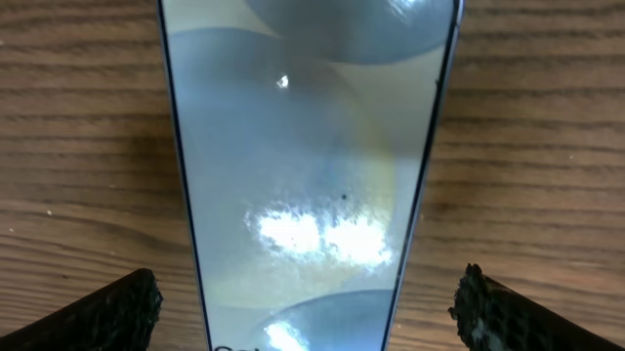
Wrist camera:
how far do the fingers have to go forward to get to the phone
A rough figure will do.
18 mm.
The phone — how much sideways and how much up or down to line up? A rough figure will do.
1 mm left, then 58 mm up.
